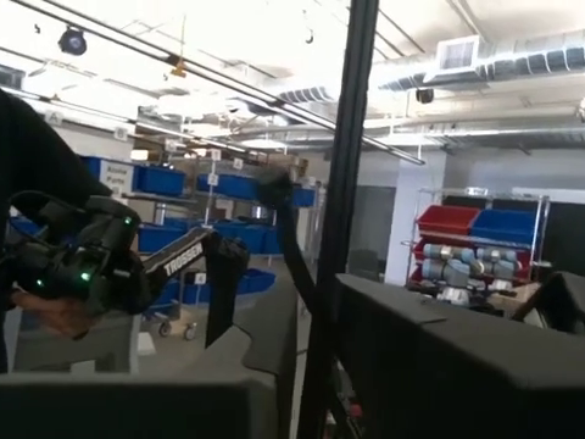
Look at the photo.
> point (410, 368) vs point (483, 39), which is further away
Point (483, 39).
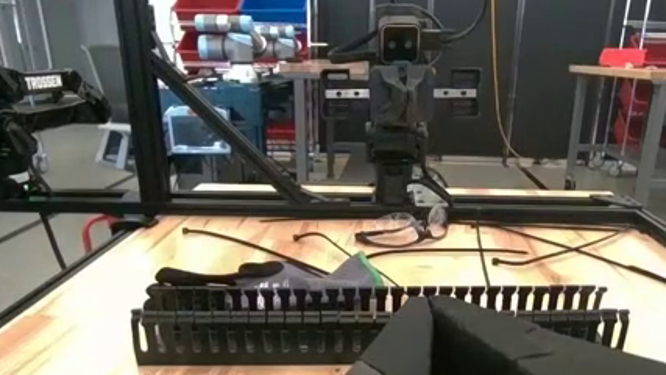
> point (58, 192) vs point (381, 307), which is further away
Point (58, 192).
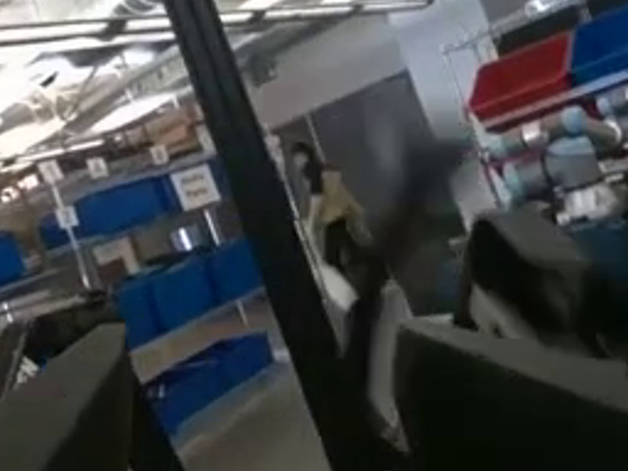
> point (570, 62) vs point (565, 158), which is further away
Point (570, 62).
